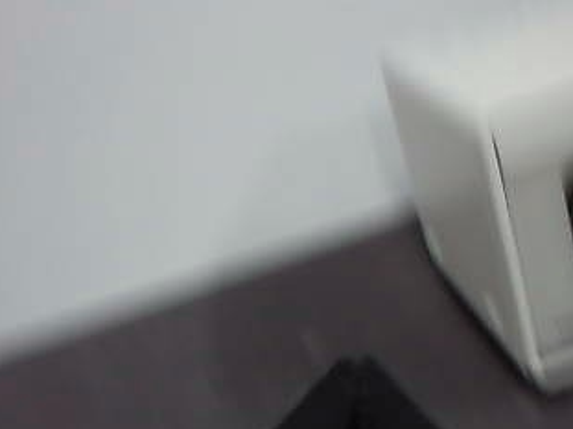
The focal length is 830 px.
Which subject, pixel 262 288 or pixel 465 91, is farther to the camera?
pixel 262 288

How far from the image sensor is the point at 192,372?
0.699m

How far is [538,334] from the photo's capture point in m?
0.481

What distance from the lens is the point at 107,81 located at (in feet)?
2.533

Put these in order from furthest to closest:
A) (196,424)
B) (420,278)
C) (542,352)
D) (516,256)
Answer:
(420,278) → (196,424) → (542,352) → (516,256)

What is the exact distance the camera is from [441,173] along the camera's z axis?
54.1cm

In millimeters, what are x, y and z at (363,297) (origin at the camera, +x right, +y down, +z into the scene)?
(67, 72, 722)

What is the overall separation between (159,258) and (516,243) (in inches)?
18.05

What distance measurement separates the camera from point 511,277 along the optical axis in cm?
46.4

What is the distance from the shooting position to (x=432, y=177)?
0.570 m

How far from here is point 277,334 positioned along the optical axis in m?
0.712

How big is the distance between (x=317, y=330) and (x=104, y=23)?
329mm

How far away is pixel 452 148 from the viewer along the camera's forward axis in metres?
0.487

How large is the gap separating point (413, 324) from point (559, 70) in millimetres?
277

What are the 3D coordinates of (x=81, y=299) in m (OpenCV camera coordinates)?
(-0.200, 0.083, 0.842)

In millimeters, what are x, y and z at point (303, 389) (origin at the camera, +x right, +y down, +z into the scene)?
(13, 132, 630)

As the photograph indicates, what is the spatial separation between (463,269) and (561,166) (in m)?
0.163

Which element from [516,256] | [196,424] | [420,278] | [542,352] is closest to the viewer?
[516,256]

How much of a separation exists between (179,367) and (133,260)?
0.156 meters

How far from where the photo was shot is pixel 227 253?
0.849m

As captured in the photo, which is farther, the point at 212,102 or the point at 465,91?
the point at 212,102

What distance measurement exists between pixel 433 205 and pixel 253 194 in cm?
27.0

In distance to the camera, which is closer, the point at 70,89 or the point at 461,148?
the point at 461,148
